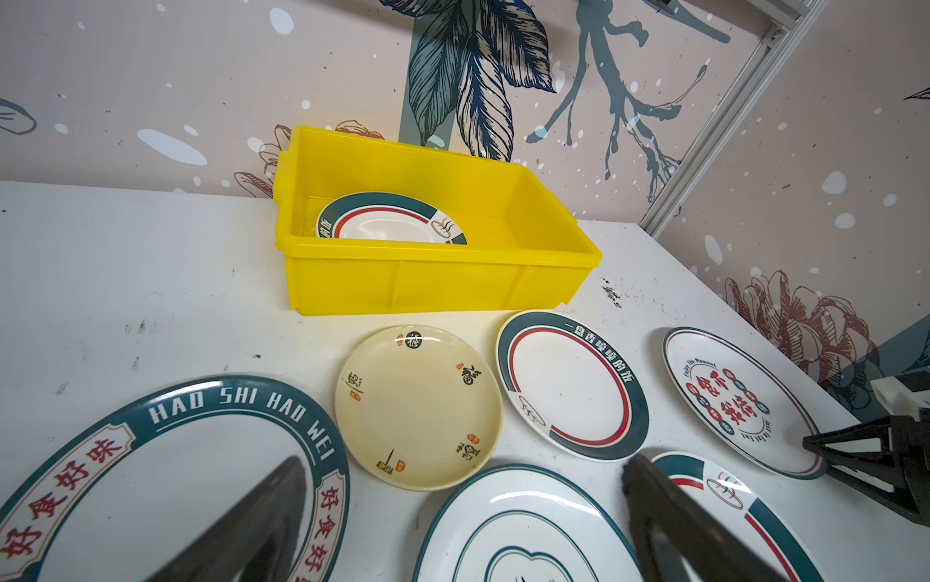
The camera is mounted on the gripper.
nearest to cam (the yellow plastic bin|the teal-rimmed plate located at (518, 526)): The teal-rimmed plate.
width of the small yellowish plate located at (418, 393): 149 mm.
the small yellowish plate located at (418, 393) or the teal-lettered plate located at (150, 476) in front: The teal-lettered plate.
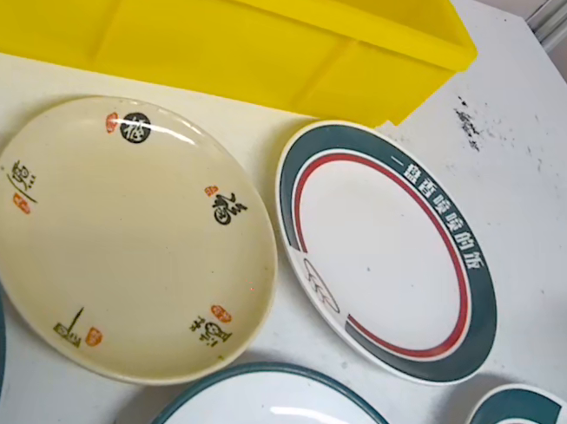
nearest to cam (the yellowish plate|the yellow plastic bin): The yellowish plate.
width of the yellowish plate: 149 mm.
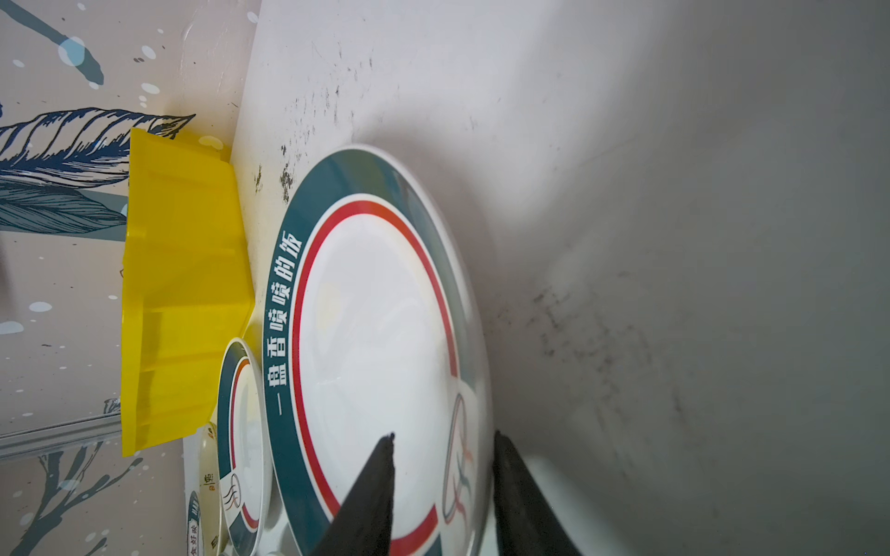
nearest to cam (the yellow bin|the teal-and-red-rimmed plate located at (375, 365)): The teal-and-red-rimmed plate.
